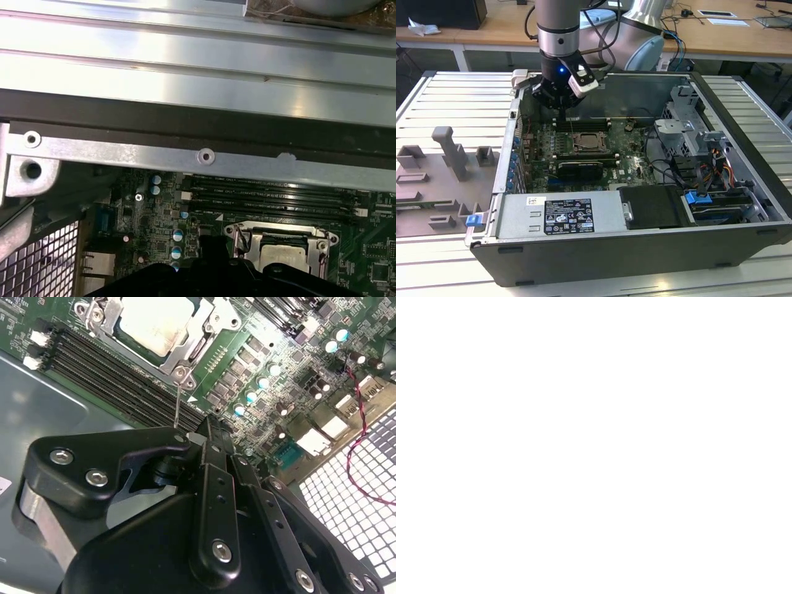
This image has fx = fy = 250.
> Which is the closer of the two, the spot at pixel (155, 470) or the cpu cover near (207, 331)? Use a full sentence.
Of the spot at pixel (155, 470) and the cpu cover near (207, 331), the camera is closer to the spot at pixel (155, 470).
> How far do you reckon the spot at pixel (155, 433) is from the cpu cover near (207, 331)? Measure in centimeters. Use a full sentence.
The real-world distance between the spot at pixel (155, 433) and the cpu cover near (207, 331) is approximately 10.5 centimetres.
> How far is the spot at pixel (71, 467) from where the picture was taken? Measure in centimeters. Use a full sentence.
The spot at pixel (71, 467) appears at a camera distance of 6.9 centimetres.
